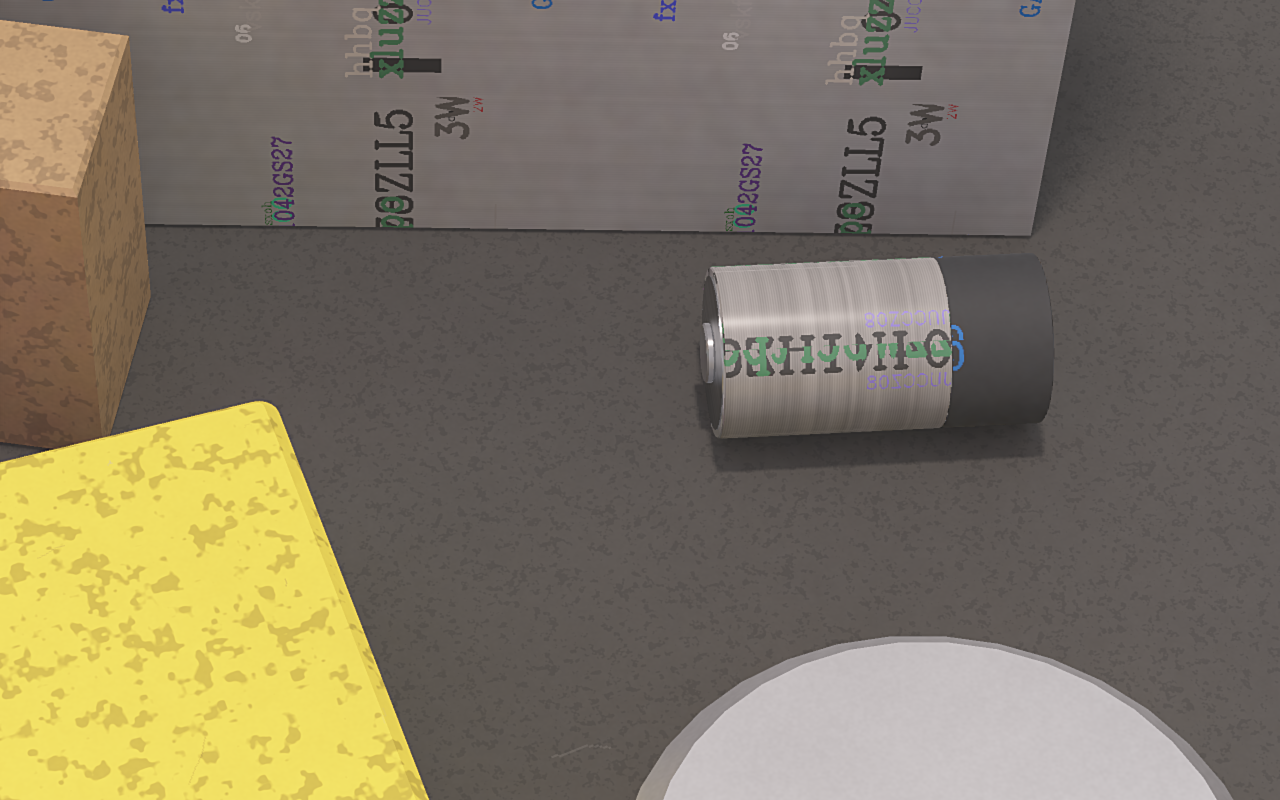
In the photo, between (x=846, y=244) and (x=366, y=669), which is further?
(x=846, y=244)

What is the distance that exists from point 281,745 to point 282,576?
2.7 cm

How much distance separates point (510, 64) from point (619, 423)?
5.7 centimetres

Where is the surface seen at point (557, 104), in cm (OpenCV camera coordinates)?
(-1.3, -4.5, 55.1)

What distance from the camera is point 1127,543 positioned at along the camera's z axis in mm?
537

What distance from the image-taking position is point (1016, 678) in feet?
1.563

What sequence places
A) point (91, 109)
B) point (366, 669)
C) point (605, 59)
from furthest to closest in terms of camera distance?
point (605, 59)
point (91, 109)
point (366, 669)

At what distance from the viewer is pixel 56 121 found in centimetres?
50.4

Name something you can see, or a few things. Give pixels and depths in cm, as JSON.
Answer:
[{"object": "battery", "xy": [876, 345], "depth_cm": 53.0}]

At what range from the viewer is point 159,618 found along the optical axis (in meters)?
0.474

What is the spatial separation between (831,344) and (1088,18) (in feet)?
0.364

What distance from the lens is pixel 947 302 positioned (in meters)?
0.533

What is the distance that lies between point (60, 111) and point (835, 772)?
0.145m

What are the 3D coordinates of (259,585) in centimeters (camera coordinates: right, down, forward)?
(-5.1, 2.5, 47.8)

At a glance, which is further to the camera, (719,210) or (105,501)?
(719,210)

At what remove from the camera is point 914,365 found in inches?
20.91

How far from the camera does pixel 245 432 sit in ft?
1.624

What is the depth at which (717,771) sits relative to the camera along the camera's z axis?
1.524ft
